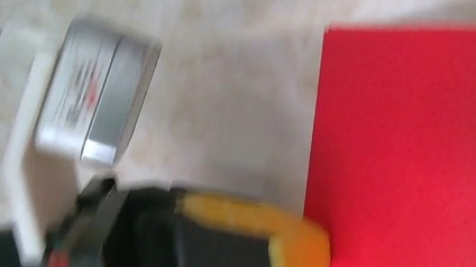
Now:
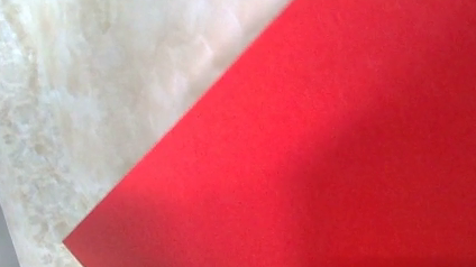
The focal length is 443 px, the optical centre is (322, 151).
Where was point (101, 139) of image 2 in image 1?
hidden
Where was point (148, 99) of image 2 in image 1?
hidden
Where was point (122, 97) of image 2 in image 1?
hidden
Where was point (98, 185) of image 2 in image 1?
hidden
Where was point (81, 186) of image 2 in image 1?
hidden
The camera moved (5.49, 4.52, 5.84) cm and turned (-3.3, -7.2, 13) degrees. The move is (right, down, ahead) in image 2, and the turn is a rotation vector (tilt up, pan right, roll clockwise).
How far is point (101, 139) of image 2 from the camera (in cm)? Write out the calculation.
Match in image 1: hidden, so can't triangulate
Depth by eye ≈ 23.4 cm
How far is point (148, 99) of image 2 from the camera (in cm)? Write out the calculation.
Match in image 1: hidden, so can't triangulate
Depth by eye ≈ 18.4 cm
